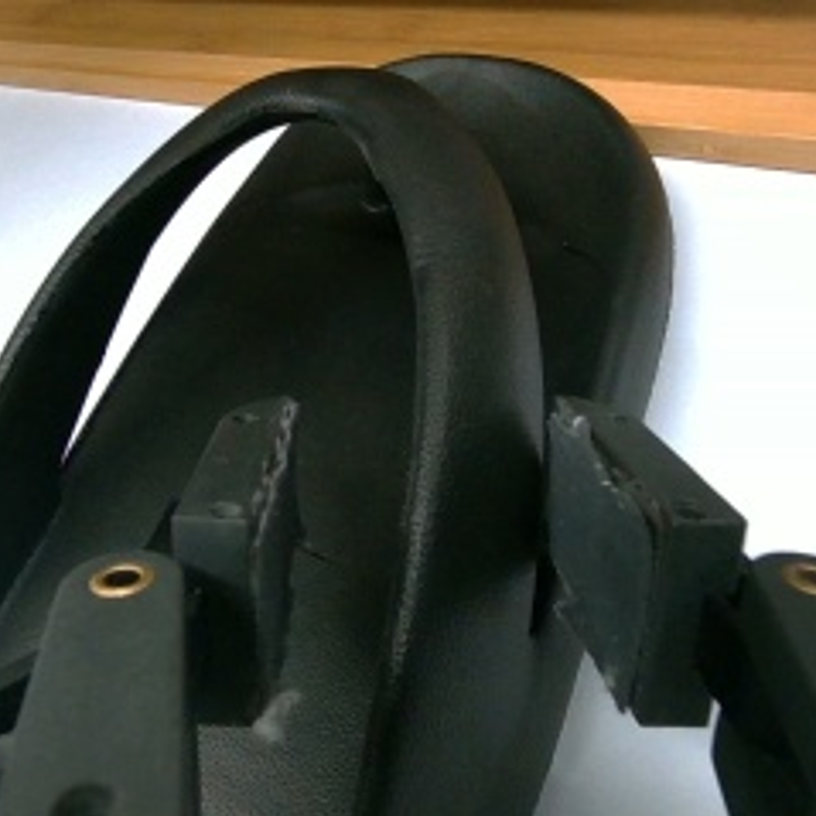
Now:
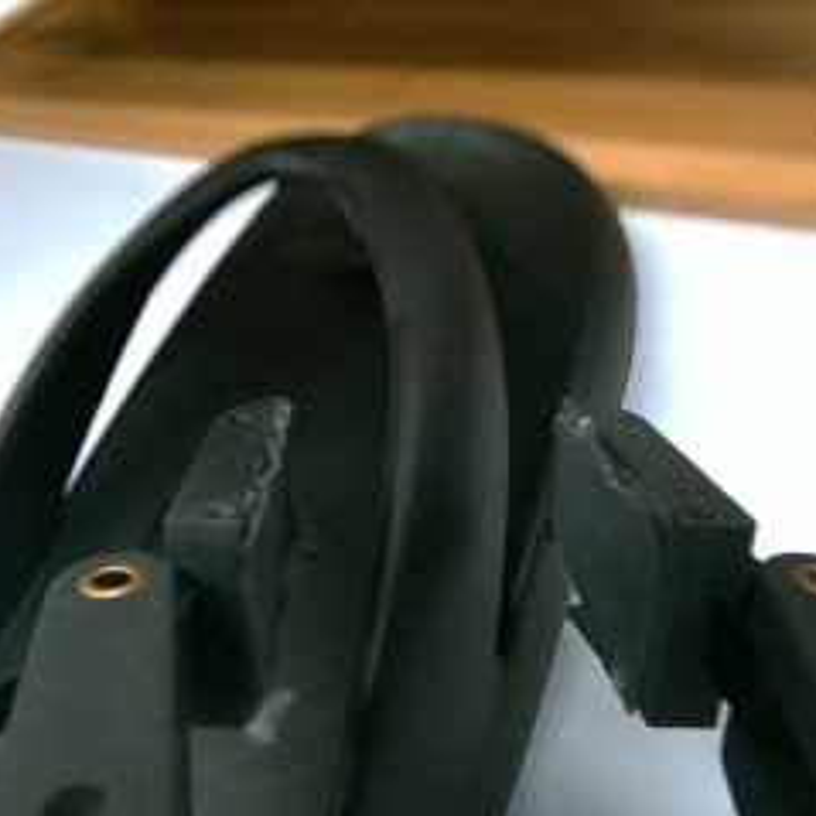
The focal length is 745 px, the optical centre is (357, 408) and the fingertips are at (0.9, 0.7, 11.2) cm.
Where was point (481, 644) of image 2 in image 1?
[515, 625]
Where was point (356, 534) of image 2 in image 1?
[365, 524]
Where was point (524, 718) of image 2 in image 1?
[555, 706]
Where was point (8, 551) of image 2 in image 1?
[4, 516]
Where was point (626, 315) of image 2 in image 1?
[662, 270]
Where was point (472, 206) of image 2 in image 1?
[497, 148]
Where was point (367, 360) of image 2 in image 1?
[384, 318]
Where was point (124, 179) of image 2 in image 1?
[123, 125]
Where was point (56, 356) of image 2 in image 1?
[53, 309]
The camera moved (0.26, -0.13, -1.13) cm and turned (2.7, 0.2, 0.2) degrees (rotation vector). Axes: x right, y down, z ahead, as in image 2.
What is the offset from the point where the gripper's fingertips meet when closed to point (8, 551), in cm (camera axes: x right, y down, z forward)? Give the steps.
In image 1: (4, 516)
Lens distortion: small, but there's too little parallax to triangulate reliably
Depth by eye ≈ 16.8 cm
Right of the camera = (x - centre x) * depth / focal length = (8 - 357) * 16.8 / 745 = -7.9 cm
Down from the camera = (y - centre y) * depth / focal length = (551 - 408) * 16.8 / 745 = 3.2 cm
Offset = (right, down, depth) - fingertips = (-7.9, 3.2, 16.8) - (0.9, 0.7, 11.2) = (-8.8, 2.5, 5.6) cm
If I closed now, would that point be between the fingertips? no
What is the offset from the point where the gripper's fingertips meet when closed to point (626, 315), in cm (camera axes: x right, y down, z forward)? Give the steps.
In image 1: (662, 270)
Lens distortion: small
Without the rotation = (662, 270) rotated by (-2.7, -0.2, -0.2) degrees = (656, 305)
Disparity in x = 656 - 626 = 30 px
Pixels from centre = 656 - 357 = 299 px
Depth = (focal length * move right - pixels from centre * move ahead) / disparity = (745 * 0.26 - 299 * (-1.13)) / 30 = (193.7 - (-337.87)) / 30 = 531.57 / 30 = 17.7 cm
Right of the camera = (x - centre x) * depth / focal length = (626 - 357) * 17.7 / 745 = 6.4 cm
Down from the camera = (y - centre y) * depth / focal length = (315 - 408) * 17.7 / 745 = -2.2 cm
Offset = (right, down, depth) - fingertips = (6.4, -2.2, 17.7) - (0.9, 0.7, 11.2) = (5.5, -2.9, 6.5) cm
If I closed now, would that point be between the fingertips? no
